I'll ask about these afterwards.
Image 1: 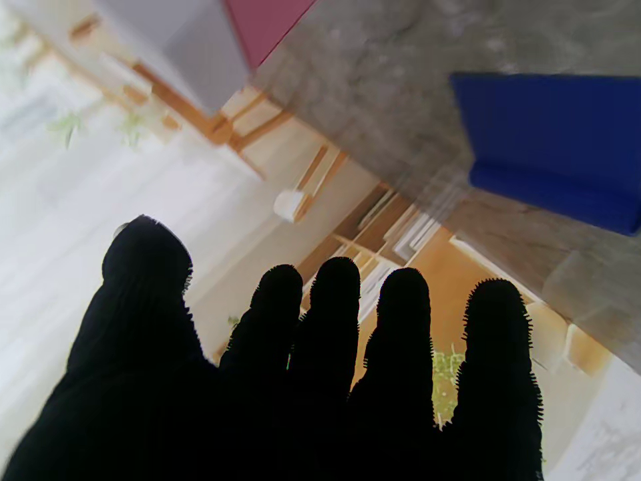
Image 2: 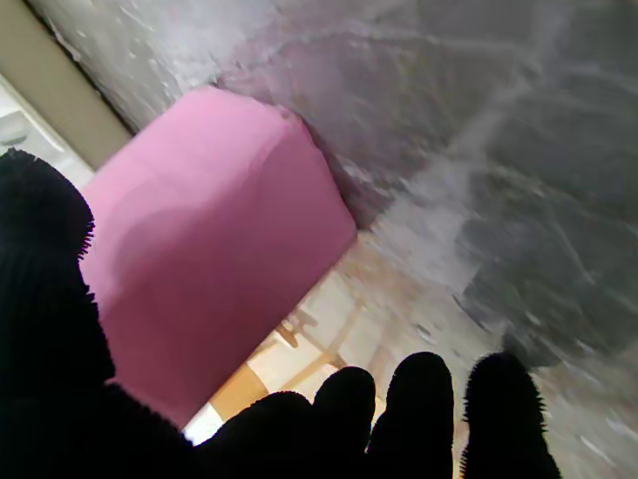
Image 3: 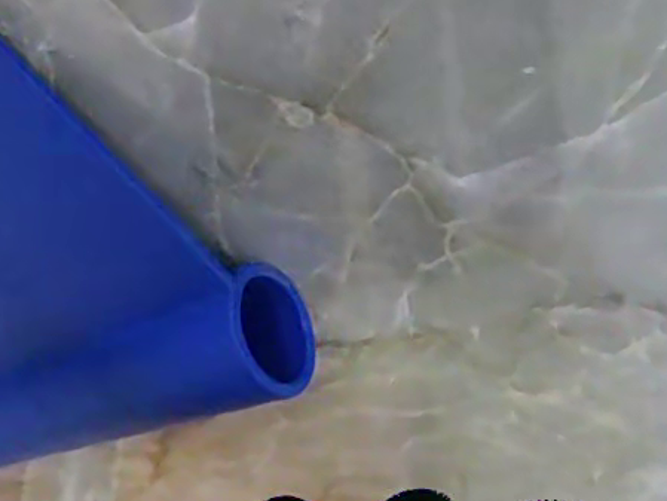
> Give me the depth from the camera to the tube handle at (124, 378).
15.7 centimeters
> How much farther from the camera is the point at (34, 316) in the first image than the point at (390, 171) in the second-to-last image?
33.7 centimeters
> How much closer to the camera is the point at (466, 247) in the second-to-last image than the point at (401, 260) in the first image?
39.0 centimeters
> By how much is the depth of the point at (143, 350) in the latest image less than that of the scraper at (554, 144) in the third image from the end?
7.3 centimeters
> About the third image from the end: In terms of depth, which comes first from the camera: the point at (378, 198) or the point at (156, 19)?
The point at (156, 19)
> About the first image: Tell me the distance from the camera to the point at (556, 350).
48.2 centimeters
